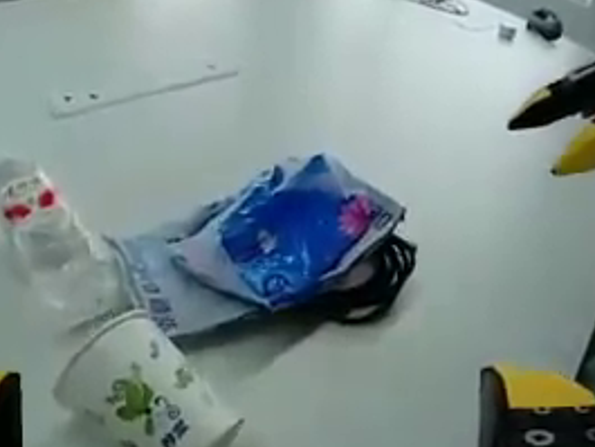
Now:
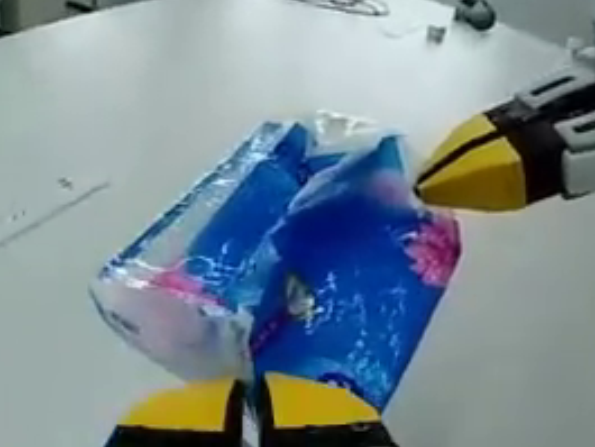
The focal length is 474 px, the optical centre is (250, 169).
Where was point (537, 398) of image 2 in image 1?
[554, 246]
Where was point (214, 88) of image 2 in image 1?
[320, 35]
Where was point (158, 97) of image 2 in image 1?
[276, 33]
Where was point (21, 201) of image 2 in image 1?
[173, 72]
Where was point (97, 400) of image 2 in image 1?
[234, 176]
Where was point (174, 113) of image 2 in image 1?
[289, 43]
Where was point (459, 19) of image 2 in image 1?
[531, 28]
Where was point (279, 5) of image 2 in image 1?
out of view
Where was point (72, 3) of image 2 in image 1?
out of view
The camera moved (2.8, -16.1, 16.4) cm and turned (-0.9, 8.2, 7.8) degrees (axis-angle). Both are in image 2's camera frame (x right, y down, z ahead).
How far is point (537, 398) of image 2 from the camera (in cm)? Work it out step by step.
Match in image 1: (554, 246)
Lens distortion: too large to triangulate
Depth by eye ~ 31.7 cm
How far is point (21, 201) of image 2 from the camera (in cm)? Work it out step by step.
Match in image 1: (173, 72)
Lens distortion: too large to triangulate
Depth by eye ~ 47.7 cm
